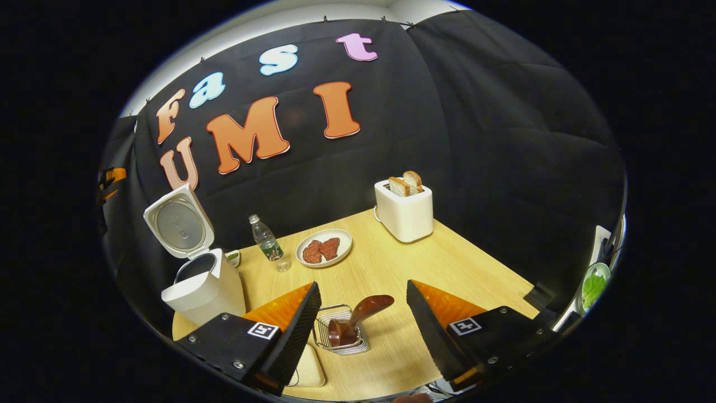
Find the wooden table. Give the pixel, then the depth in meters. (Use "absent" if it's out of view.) <465, 268>, 0.354 m
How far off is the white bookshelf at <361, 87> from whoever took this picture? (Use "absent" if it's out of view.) absent
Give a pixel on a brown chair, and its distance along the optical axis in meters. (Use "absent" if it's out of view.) absent
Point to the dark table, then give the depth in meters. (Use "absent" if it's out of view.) absent
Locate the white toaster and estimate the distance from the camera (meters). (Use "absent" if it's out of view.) <404, 212>, 0.458 m
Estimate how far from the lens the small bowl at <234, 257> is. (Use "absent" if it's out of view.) approx. 0.603 m
